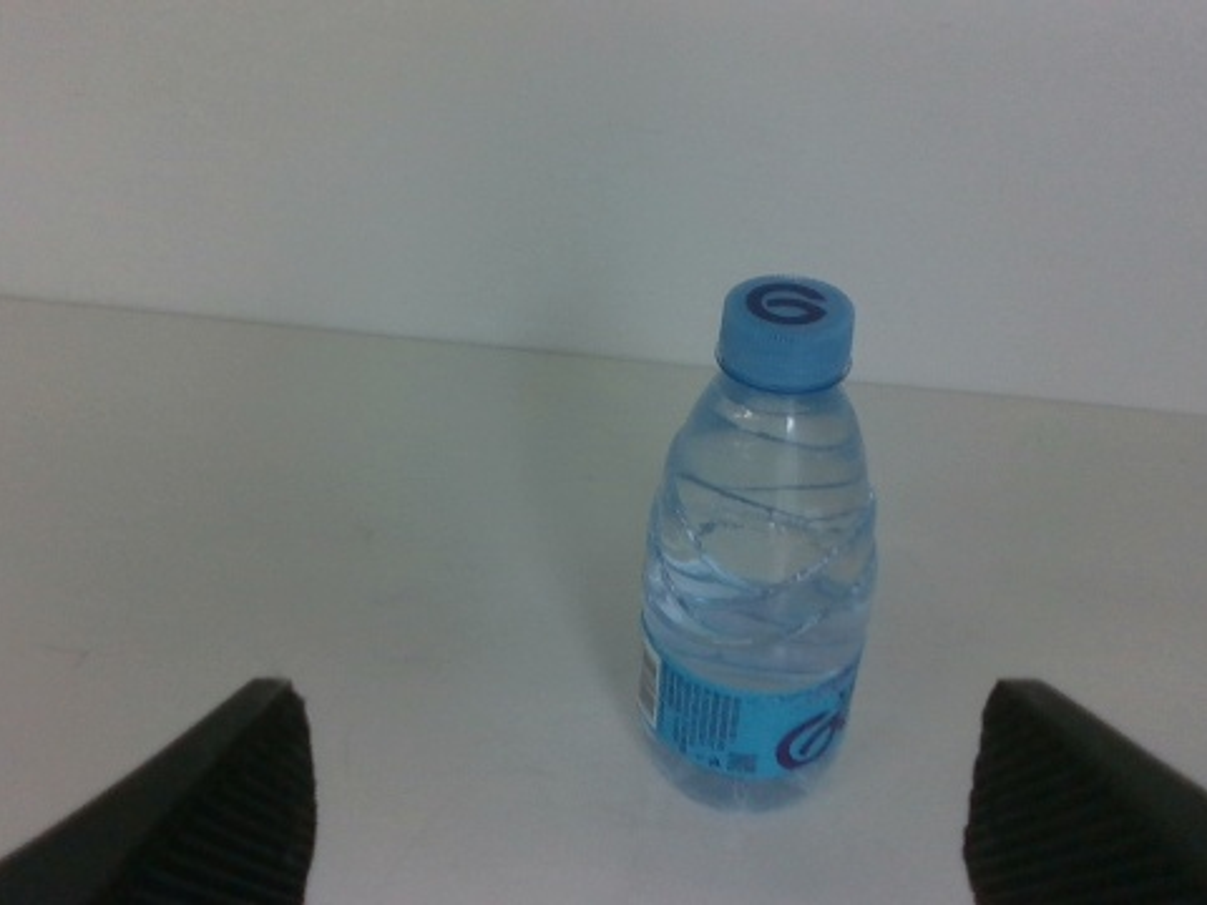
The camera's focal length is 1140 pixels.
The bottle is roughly 5.9 cm across.
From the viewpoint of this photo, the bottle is 28.7 cm away.
